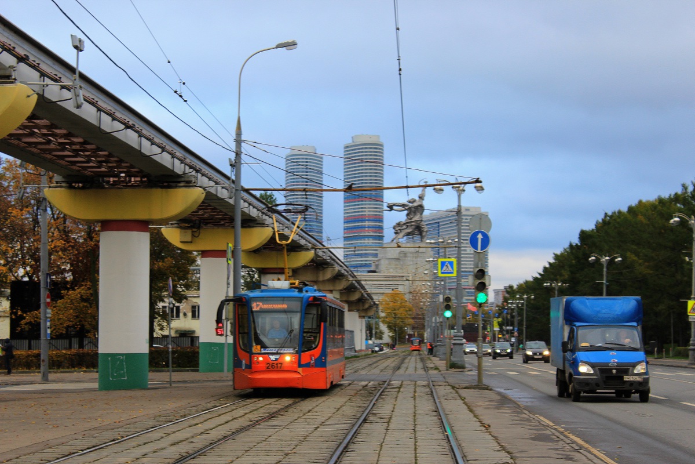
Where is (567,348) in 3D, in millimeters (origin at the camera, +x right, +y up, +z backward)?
(5189, -2741, -19375)

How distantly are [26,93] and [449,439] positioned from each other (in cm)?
1011

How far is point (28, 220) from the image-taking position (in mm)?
49875

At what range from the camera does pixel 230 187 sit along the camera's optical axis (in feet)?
95.9

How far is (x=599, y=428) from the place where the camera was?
1397 centimetres

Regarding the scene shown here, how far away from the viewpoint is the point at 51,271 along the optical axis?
167 ft

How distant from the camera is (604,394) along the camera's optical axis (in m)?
22.4

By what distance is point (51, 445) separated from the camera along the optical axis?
37.4ft

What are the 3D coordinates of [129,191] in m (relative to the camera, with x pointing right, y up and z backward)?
(-6.77, 1.25, -25.48)

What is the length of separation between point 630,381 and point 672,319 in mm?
55294

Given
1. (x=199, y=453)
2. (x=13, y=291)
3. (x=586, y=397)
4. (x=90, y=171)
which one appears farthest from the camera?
(x=13, y=291)

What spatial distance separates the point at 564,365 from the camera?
802 inches

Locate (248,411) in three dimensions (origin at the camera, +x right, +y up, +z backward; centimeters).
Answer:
(-205, -371, -1697)

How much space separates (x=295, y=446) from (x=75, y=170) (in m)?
16.5

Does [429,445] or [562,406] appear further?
[562,406]

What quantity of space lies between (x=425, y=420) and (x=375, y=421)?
0.95 m

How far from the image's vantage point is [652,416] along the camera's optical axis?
16125 millimetres

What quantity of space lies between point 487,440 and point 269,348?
31.5 ft

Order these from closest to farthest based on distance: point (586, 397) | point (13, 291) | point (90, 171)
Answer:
point (586, 397) → point (90, 171) → point (13, 291)

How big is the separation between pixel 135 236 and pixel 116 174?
2032 millimetres

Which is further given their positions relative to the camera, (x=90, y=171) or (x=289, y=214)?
(x=289, y=214)

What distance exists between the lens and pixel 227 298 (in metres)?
21.8

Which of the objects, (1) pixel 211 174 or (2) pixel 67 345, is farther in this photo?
(2) pixel 67 345
